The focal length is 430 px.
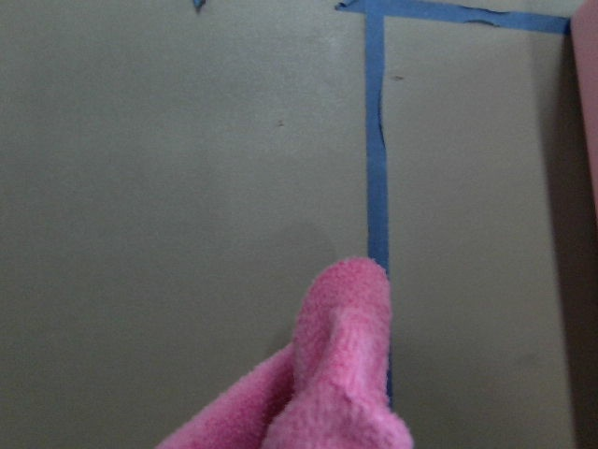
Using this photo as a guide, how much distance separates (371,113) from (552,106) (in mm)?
95

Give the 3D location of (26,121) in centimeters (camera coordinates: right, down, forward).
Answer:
(-11.4, -4.2, 18.0)

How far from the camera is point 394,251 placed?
0.20 m

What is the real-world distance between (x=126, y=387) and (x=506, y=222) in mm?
184

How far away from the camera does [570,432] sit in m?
0.20

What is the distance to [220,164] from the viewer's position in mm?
189

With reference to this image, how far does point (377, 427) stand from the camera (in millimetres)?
99

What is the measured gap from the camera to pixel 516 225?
207 mm

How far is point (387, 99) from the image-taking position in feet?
0.67

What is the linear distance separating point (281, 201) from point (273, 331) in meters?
0.06

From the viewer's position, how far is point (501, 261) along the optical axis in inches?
8.01

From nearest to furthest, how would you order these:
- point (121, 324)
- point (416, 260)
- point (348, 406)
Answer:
point (348, 406) → point (121, 324) → point (416, 260)

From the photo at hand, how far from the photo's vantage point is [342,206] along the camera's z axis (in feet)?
0.64

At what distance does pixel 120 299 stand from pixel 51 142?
72 millimetres

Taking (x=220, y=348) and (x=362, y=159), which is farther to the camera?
(x=362, y=159)

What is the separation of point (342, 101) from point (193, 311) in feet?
0.38

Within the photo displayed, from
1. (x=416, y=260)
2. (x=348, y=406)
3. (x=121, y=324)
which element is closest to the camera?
(x=348, y=406)

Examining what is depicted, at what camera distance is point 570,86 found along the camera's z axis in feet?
0.72

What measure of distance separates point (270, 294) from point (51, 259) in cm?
9.0

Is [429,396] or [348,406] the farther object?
[429,396]

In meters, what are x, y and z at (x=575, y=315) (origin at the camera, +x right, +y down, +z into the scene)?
(0.131, 0.044, 0.205)

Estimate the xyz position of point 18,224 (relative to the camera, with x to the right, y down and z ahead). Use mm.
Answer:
(-114, 1, 174)
